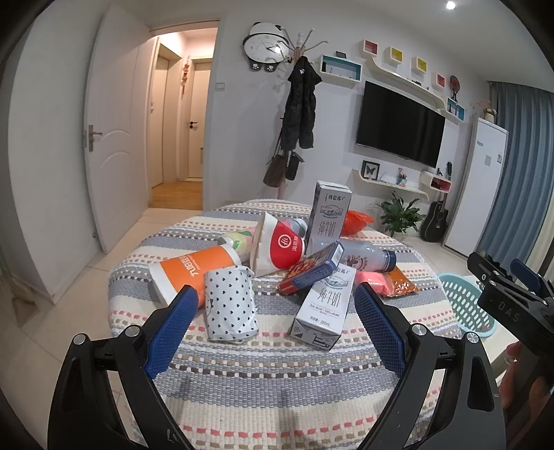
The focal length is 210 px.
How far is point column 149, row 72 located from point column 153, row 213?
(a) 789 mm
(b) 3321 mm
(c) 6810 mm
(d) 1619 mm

(d)

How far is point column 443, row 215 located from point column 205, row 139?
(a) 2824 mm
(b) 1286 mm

(a)

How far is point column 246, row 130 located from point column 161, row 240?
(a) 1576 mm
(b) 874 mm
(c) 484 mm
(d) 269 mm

(a)

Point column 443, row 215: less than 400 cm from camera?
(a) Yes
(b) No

(a)

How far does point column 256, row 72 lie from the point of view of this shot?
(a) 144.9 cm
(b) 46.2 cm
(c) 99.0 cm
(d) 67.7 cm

(a)

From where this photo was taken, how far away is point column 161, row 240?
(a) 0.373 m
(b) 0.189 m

(a)

